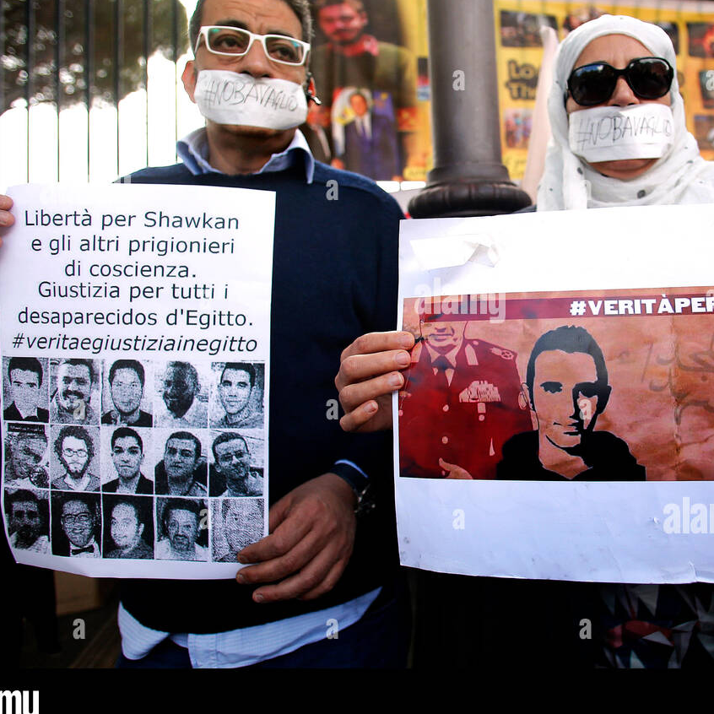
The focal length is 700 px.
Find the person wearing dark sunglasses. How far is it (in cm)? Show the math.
Position in the image: (613, 103)
Opposite edges: (594, 19), (642, 203)
Span in pixels = √((642 - 594)² + (203 - 19)²) = 190 px
Actual span ≈ 25.1 cm
Distance = focal length · actual span / span in pixels = 700 · 25.1 / 190 = 92.5 cm
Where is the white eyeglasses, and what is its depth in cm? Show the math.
Position in the image: (247, 39)
Opposite edges: (197, 35), (306, 52)
Span in pixels = √((306 - 197)² + (52 - 35)²) = 110 px
Actual span ≈ 14.7 cm
Distance = focal length · actual span / span in pixels = 700 · 14.7 / 110 = 93.5 cm
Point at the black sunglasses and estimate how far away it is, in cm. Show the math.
Position in the image: (608, 75)
Opposite edges: (566, 86), (672, 74)
Span in pixels = √((672 - 566)² + (86 - 74)²) = 107 px
Actual span ≈ 13.9 cm
Distance = focal length · actual span / span in pixels = 700 · 13.9 / 107 = 90.9 cm
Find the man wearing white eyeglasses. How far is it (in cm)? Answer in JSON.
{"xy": [309, 333], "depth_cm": 84.8}
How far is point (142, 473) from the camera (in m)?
0.771
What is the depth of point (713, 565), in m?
0.713
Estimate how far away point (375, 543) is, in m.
0.873
